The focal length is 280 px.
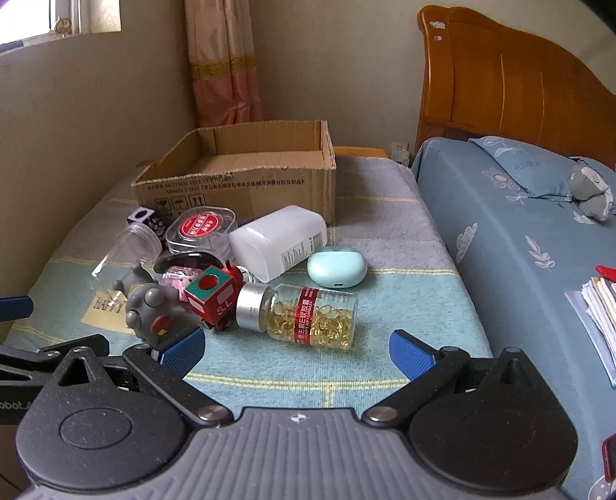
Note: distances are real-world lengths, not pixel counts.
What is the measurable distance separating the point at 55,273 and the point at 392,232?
1.558 ft

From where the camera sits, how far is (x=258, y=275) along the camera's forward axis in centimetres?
28.5

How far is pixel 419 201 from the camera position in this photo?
0.412 meters

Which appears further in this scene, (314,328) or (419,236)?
(419,236)

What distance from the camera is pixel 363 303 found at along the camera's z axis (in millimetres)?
267

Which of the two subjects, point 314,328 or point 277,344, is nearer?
point 314,328

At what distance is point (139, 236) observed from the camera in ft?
0.937

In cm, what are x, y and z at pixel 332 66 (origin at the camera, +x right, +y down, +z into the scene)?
(15.3, -86.1, 102.8)

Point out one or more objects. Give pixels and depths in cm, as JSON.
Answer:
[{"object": "open cardboard box", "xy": [246, 181], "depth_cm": 31.1}, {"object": "blue sheet", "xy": [520, 239], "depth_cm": 51.5}, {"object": "mint case", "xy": [337, 267], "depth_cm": 27.3}, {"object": "capsule bottle", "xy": [304, 315], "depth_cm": 20.9}, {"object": "curtain", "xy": [223, 69], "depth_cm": 77.4}, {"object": "round red-lidded tin", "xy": [200, 229], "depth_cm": 29.5}]

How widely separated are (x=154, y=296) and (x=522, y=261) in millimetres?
640

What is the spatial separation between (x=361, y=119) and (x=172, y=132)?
2.729 ft

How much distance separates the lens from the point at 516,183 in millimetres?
727

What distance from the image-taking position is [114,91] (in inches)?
19.17

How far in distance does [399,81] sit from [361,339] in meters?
1.259

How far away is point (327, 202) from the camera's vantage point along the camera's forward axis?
12.92 inches

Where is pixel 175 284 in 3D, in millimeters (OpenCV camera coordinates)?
(-115, 19, 252)

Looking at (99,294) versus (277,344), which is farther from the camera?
(99,294)

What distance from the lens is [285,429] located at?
52mm
